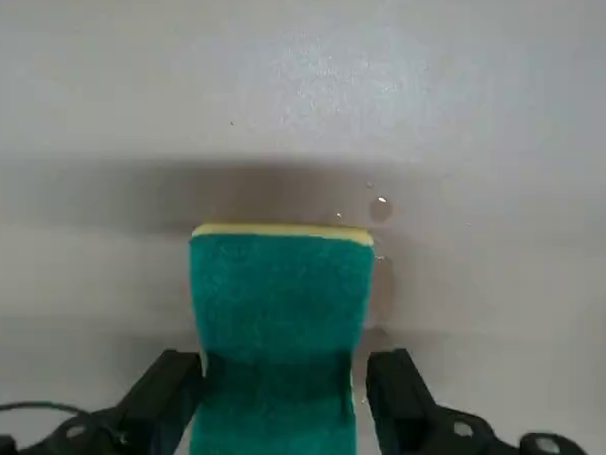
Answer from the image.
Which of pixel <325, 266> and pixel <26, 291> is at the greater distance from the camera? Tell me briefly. Pixel <26, 291> is the farther one.
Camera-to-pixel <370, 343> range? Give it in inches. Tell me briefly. 7.0 inches from the camera.
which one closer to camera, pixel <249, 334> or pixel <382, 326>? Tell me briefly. Pixel <249, 334> is nearer the lens.
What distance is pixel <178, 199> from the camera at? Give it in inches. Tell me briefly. It's 6.5 inches away.
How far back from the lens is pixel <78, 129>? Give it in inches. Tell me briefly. About 6.3 inches.
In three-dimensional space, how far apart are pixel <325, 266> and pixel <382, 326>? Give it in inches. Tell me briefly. roughly 2.3 inches
